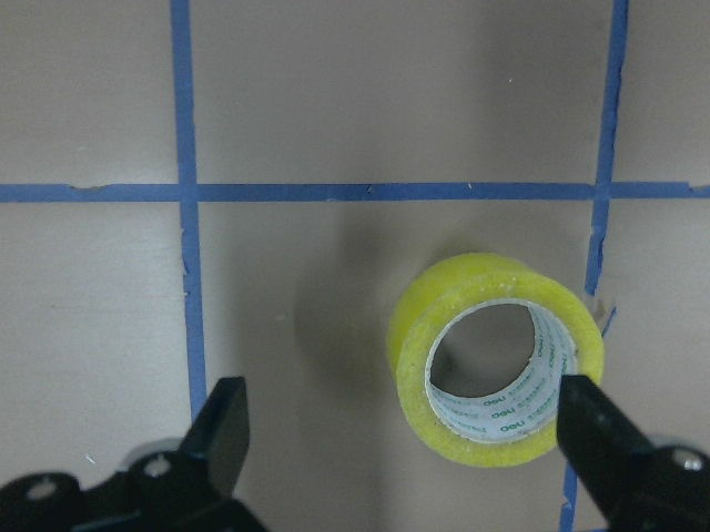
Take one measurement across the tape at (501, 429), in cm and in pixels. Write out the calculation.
Real size ≈ 10.6 cm
Opposite edges: (428, 445), (542, 276)
Size in the image = √((542 - 428)² + (445 - 276)²) = 204 px
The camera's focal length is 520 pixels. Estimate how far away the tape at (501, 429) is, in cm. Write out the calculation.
Depth = focal length × real size / size in the image = 520 × 10.6 / 204 = 27.0 cm
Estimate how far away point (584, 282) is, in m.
0.317
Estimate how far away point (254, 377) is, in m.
0.311
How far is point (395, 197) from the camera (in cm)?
29.7
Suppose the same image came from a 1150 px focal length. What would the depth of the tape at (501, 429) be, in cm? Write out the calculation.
Depth = focal length × real size / size in the image = 1150 × 10.6 / 204 = 59.8 cm
